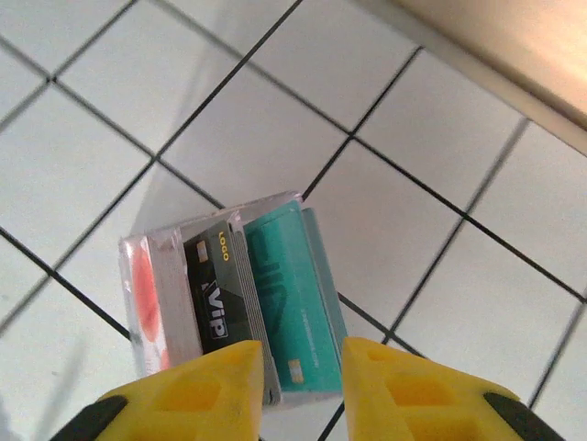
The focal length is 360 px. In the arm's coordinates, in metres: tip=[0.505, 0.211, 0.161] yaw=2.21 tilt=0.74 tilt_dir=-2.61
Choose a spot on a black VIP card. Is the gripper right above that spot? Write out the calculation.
Black VIP card: at (213, 288)
Going straight down, the gripper lands at: (284, 343)
Gap right in the picture ≈ -0.036 m
Gap up in the picture ≈ 0.028 m
Picture right, in the arm's axes = (cos(yaw), sin(yaw)) = (cos(2.21), sin(2.21)) = (-0.597, 0.803)
Picture up, in the arm's axes = (-sin(yaw), cos(yaw)) = (-0.803, -0.597)
Move = gap right · picture right + gap up · picture up = -0.036 · (-0.597, 0.803) + 0.028 · (-0.803, -0.597) = (-0.001, -0.046) m
New position = tip + move = (0.505, 0.211) + (-0.001, -0.046) = (0.504, 0.165) m
Length of the move = √((-0.001)² + (-0.046)²) = 0.046 m
Lined up (within 0.02 m)? 0.046 ≥ 0.02, so no
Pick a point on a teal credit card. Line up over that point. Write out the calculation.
Teal credit card: at (286, 294)
Going straight down, the gripper lands at: (284, 343)
Gap right in the picture ≈ 0.002 m
Gap up in the picture ≈ 0.022 m
Picture right, in the arm's axes = (cos(yaw), sin(yaw)) = (cos(2.21), sin(2.21)) = (-0.597, 0.803)
Picture up, in the arm's axes = (-sin(yaw), cos(yaw)) = (-0.803, -0.597)
Move = gap right · picture right + gap up · picture up = 0.002 · (-0.597, 0.803) + 0.022 · (-0.803, -0.597) = (-0.019, -0.012) m
New position = tip + move = (0.505, 0.211) + (-0.019, -0.012) = (0.486, 0.199) m
Length of the move = √((-0.019)² + (-0.012)²) = 0.022 m
Lined up to begin with (within 0.02 m)? 0.022 ≥ 0.02, so no
